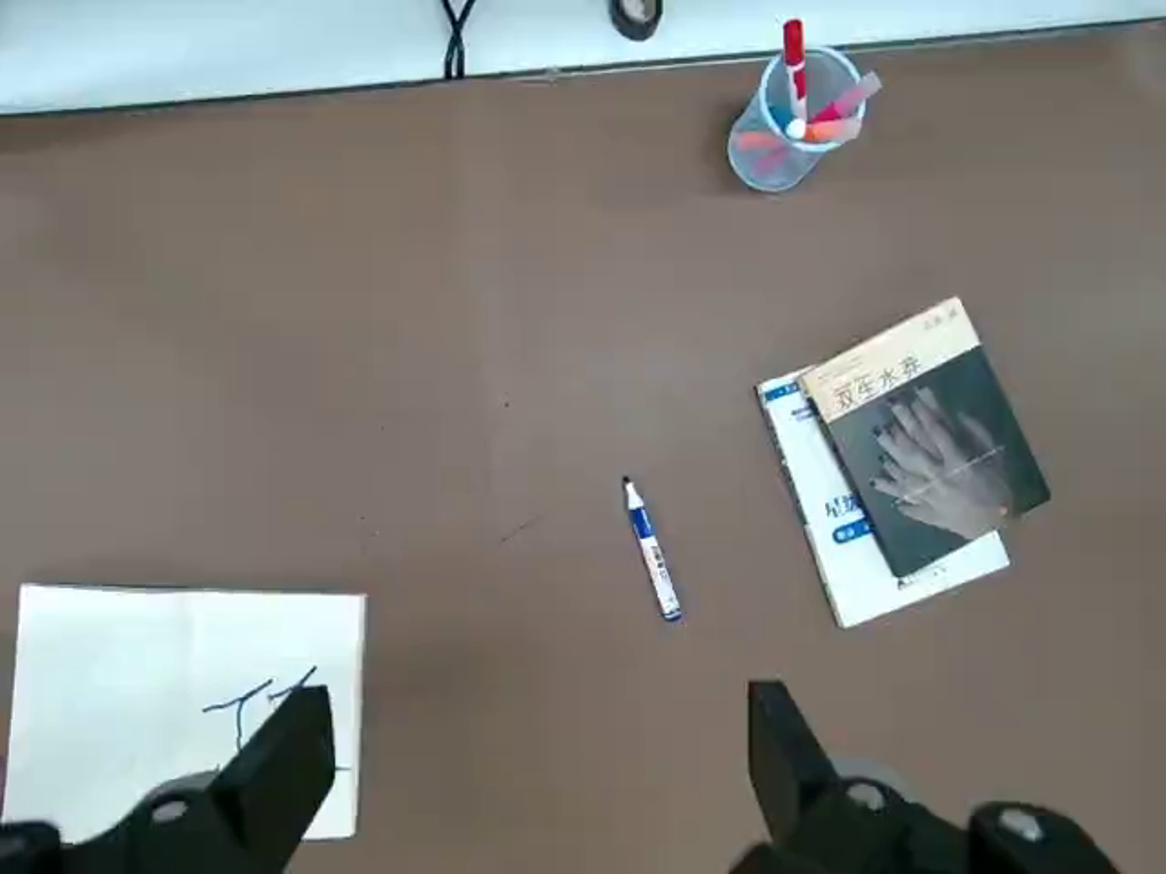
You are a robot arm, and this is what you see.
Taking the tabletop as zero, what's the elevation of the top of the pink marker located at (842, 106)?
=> ~4.5 in
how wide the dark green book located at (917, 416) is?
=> ~6.5 in
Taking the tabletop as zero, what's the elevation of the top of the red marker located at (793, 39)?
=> ~5.1 in
